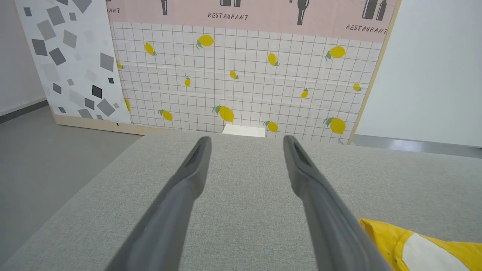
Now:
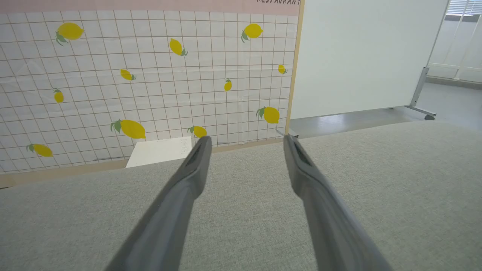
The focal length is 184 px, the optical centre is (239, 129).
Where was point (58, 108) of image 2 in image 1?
[185, 90]
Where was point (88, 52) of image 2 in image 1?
[213, 56]
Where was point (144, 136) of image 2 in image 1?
[232, 120]
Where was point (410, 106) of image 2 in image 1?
out of view
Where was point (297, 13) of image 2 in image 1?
[382, 40]
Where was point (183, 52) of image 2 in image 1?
[276, 64]
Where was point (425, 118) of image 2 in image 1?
out of view
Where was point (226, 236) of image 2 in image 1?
hidden
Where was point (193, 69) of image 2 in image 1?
[280, 77]
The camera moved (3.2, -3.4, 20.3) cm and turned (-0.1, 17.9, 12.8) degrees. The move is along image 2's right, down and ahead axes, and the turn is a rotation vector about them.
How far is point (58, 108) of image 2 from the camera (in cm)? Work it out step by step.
In image 1: (185, 90)
Lens distortion: too large to triangulate
Depth by eye ≈ 62.3 cm
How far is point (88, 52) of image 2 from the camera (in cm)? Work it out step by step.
In image 1: (213, 56)
Lens distortion: too large to triangulate
Depth by eye ≈ 57.5 cm
